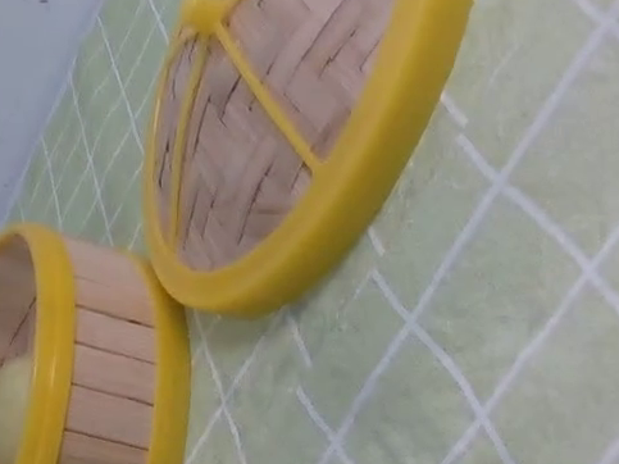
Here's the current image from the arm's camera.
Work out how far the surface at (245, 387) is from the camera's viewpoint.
The z-distance from the camera to the surface at (245, 387) is 0.382 metres.
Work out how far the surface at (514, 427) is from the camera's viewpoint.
The z-distance from the camera to the surface at (514, 427) is 0.280 metres.
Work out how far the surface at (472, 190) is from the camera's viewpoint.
The z-distance from the camera to the surface at (472, 190) is 0.316 metres.
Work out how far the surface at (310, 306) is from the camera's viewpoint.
The z-distance from the camera to the surface at (310, 306) is 0.362 metres.
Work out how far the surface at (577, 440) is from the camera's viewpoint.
The z-distance from the camera to the surface at (577, 440) is 0.265 metres.
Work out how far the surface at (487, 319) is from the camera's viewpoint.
The z-distance from the camera to the surface at (487, 319) is 0.298 metres.
